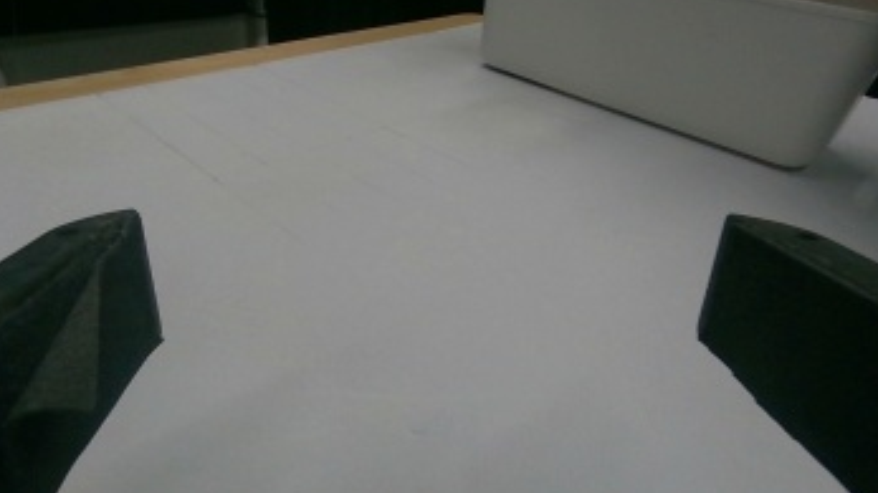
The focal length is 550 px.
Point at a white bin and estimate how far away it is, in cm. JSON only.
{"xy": [686, 66], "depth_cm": 35.8}
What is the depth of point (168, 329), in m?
0.20
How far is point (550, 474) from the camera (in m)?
0.16
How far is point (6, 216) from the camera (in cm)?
24.7
